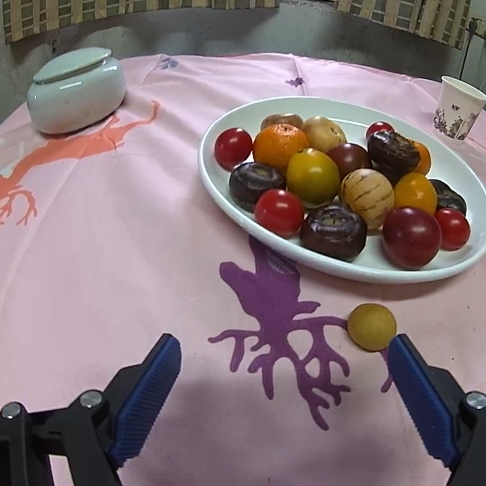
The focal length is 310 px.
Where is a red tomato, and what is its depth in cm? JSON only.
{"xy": [278, 210], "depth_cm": 18.7}
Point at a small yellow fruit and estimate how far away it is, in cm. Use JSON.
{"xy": [371, 323], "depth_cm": 15.4}
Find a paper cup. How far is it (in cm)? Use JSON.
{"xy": [460, 105], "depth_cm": 32.1}
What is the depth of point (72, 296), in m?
0.159
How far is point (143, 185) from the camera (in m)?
0.230
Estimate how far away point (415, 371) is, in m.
0.090
